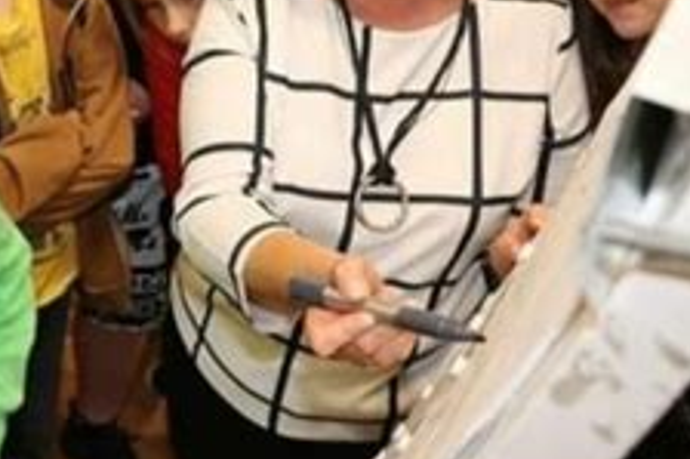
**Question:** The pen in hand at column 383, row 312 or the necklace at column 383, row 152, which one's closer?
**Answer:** The pen in hand is nearer.

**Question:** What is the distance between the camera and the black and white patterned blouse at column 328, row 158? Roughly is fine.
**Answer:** Approximately 166 centimetres.

